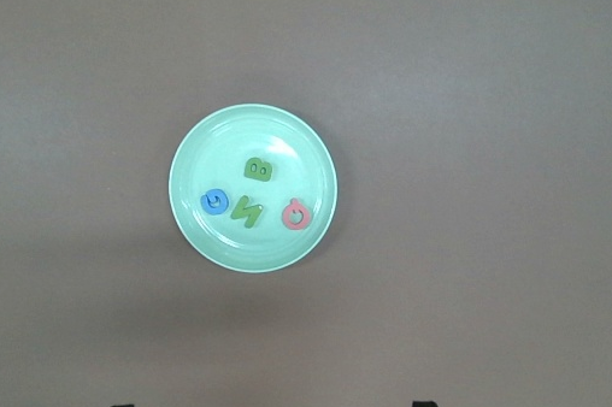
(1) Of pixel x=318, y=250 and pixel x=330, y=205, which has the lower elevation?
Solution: pixel x=318, y=250
